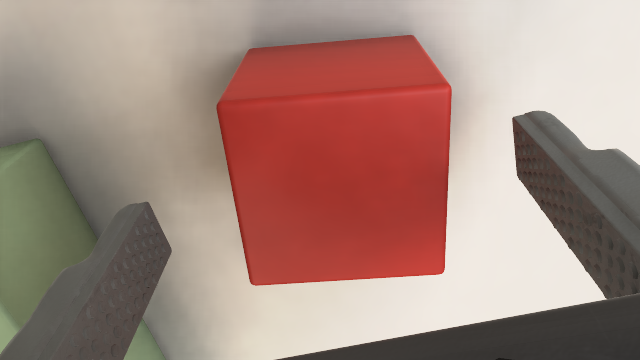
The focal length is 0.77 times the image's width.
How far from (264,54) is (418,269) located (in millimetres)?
86

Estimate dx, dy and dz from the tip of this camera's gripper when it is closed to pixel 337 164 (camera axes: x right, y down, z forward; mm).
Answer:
(2, -7, -19)

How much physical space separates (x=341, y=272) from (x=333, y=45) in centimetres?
7.6

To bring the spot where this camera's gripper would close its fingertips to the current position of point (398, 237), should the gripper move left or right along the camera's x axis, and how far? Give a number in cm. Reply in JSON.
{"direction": "right", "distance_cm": 2.0}

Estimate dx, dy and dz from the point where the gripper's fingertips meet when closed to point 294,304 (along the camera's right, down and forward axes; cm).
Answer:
(-1.5, 5.6, 8.2)

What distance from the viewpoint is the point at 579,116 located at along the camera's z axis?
0.189 metres

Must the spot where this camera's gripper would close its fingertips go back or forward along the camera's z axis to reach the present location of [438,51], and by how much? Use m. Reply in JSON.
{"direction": "forward", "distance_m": 0.026}

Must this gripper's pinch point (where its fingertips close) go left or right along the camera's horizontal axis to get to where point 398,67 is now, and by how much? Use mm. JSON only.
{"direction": "right", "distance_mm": 19}

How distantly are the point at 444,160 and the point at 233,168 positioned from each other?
0.056m

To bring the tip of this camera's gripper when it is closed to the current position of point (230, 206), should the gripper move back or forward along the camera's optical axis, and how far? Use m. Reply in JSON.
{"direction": "forward", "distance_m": 0.057}

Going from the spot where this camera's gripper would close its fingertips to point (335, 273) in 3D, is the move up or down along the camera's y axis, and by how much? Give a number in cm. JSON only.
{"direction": "down", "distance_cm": 2.6}

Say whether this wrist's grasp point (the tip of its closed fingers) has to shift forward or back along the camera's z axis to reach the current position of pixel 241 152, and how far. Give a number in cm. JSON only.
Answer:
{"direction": "back", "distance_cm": 2.1}

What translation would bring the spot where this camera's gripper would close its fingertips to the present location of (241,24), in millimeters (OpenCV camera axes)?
(-30, -57, 22)

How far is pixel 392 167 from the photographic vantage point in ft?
0.438

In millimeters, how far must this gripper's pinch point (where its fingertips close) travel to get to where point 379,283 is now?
91

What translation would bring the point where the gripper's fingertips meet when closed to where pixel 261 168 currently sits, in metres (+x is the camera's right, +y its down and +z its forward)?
(-0.019, -0.006, -0.019)

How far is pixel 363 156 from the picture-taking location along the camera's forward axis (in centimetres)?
13.2

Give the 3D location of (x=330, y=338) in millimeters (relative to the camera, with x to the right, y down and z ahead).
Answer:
(5, 78, 245)

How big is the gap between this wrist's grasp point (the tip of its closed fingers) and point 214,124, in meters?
0.064

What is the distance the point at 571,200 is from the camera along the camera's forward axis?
10.8cm
